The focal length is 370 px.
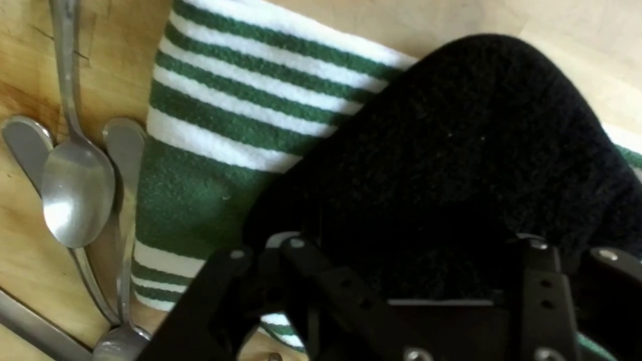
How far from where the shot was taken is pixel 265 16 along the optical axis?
0.146 m

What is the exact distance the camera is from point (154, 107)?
0.162 m

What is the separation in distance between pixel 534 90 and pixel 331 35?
0.084m

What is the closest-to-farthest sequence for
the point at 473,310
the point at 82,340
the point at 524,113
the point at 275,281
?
the point at 473,310, the point at 275,281, the point at 524,113, the point at 82,340

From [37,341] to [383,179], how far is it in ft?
0.795

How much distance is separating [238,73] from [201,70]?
0.015m

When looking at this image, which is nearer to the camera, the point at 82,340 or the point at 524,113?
the point at 524,113

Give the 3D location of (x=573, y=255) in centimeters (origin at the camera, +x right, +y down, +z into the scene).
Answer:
(11.6, 3.4, 17.1)

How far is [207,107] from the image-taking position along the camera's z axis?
156mm

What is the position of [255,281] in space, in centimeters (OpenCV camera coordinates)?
(-2.1, 3.0, 11.2)

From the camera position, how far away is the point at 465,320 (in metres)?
0.090

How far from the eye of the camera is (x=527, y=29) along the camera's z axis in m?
0.154

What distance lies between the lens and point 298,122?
0.518 ft

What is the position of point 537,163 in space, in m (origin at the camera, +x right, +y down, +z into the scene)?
(0.091, -0.008, 0.156)

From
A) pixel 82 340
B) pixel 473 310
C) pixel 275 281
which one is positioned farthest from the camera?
pixel 82 340

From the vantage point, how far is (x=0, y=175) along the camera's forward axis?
0.615 ft

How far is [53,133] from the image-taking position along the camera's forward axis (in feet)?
0.582

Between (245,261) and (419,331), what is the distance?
0.054m

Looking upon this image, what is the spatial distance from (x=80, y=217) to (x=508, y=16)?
0.709ft

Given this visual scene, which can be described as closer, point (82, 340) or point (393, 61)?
point (393, 61)

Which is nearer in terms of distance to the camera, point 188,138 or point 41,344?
point 188,138

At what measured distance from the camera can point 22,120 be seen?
0.565 feet

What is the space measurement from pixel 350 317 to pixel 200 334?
0.034 m
